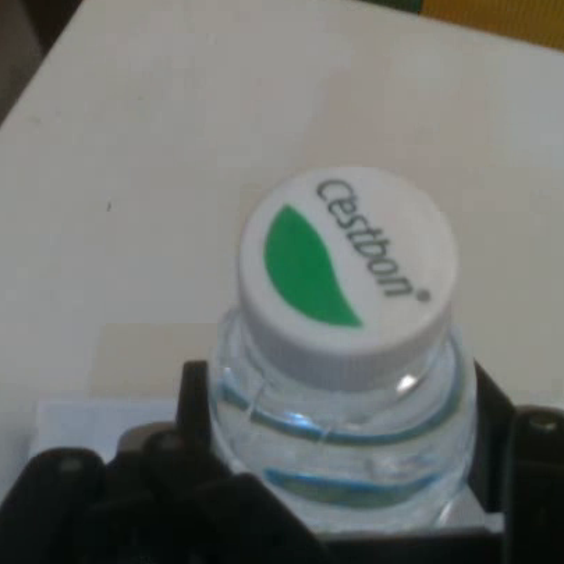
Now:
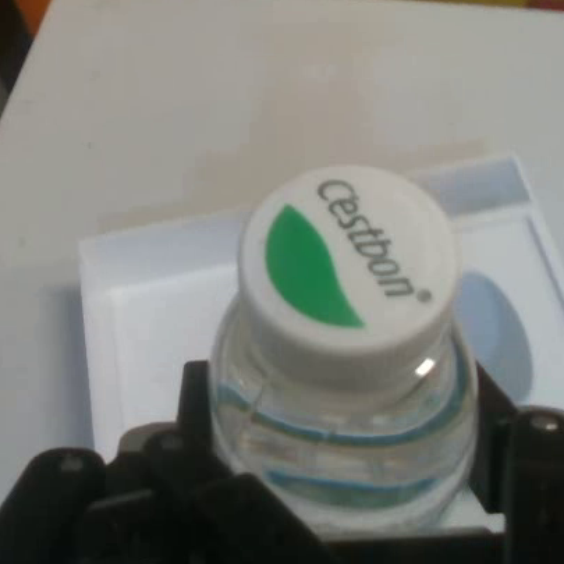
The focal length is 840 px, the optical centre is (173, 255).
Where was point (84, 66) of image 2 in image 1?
[124, 78]
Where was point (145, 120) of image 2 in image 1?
[194, 178]
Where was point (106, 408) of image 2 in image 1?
out of view
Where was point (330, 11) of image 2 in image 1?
[500, 62]
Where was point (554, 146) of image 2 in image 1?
out of view
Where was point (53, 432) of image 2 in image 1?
out of view
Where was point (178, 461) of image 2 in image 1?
on the gripper
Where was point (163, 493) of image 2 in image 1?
on the gripper
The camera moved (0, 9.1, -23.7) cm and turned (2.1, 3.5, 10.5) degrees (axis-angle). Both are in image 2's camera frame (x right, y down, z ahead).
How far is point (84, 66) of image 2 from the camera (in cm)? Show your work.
Same point in image 1: (124, 78)
Lens distortion: small
Without the rotation = (124, 78) rotated by (-2.1, -3.5, -10.5) degrees = (44, 125)
Parallax in y = 125 - 66 = 59 px
Pixels from centre = 125 - 255 = -130 px
Depth = (focal length · move down - pixels from centre · move ahead) / parallax = (840 · 9.1 - (-130) · (-23.7)) / 59 = (7644 - 3081) / 59 = 4563 / 59 = 77.3 cm
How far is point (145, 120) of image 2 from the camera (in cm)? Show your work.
Same point in image 1: (194, 178)
Lens distortion: small
Without the rotation = (194, 178) rotated by (-2.1, -3.5, -10.5) degrees = (131, 211)
Parallax in y = 211 - 120 = 91 px
Pixels from centre = 211 - 255 = -44 px
Depth = (focal length · move down - pixels from centre · move ahead) / parallax = (840 · 9.1 - (-44) · (-23.7)) / 91 = (7644 - 1042.8) / 91 = 6601.2 / 91 = 72.5 cm
